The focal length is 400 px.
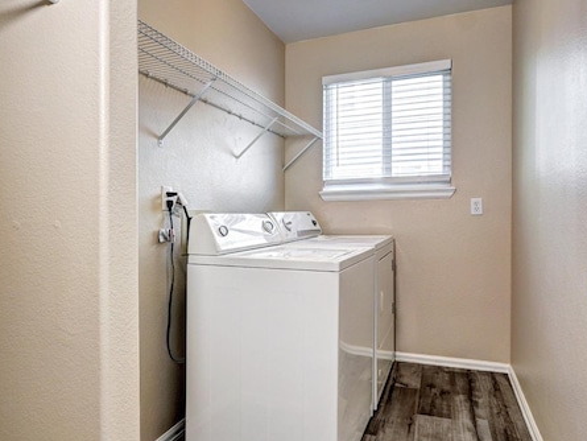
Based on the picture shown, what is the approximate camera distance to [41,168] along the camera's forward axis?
2.84 feet

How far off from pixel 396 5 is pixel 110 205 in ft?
8.00

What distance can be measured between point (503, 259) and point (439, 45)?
4.95 ft

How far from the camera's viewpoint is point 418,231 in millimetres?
2806

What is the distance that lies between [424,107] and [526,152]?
2.93 feet

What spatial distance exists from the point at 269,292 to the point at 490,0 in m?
2.34

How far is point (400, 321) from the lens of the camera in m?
2.87

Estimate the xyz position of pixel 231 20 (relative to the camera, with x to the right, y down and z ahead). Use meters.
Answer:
(-0.37, -1.21, 2.34)

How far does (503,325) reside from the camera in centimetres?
266

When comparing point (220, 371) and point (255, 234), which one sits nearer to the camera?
point (220, 371)

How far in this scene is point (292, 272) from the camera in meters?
1.53

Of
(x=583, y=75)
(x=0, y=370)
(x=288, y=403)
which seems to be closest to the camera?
(x=0, y=370)

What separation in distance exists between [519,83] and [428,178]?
2.58 feet

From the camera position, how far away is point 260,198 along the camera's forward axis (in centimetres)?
274

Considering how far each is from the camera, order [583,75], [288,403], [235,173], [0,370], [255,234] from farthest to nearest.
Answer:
[235,173] → [255,234] → [288,403] → [583,75] → [0,370]

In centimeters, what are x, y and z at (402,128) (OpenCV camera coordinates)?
(78, -66, 284)

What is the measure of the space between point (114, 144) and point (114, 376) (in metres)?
0.50

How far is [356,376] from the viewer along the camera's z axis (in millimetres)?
1729

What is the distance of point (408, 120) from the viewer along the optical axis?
283cm

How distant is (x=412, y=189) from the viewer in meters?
2.80

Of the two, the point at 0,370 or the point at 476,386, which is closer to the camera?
the point at 0,370

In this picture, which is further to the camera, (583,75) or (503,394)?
(503,394)

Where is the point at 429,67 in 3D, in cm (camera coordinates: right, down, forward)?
(94, -106, 273)
